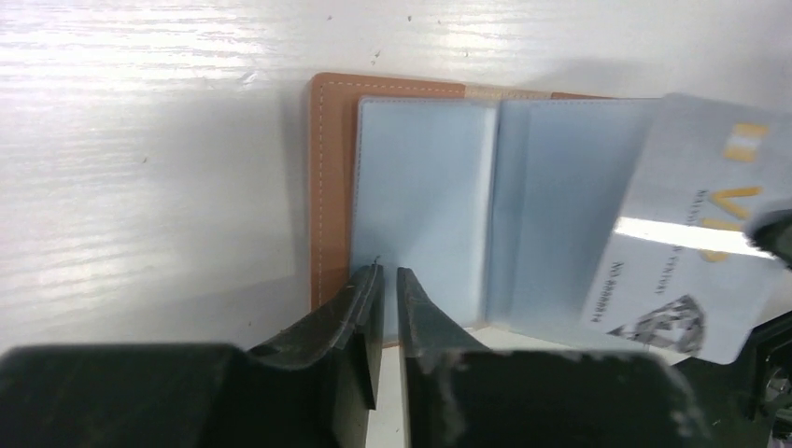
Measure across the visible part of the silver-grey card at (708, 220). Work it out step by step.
Actual size: about 8.0 cm
Opposite edges: (661, 346), (751, 107)
Apparent size = sqrt((751 - 661)^2 + (346 - 107)^2) = 255 px
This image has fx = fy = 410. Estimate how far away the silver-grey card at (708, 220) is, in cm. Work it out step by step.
Depth = focal length * actual size / apparent size = 410 * 8.0 / 255 = 12.9 cm
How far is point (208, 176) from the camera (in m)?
0.12
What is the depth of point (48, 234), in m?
0.11
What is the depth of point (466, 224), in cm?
16.0
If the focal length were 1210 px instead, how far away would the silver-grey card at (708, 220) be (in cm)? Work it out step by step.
Depth = focal length * actual size / apparent size = 1210 * 8.0 / 255 = 38.0 cm
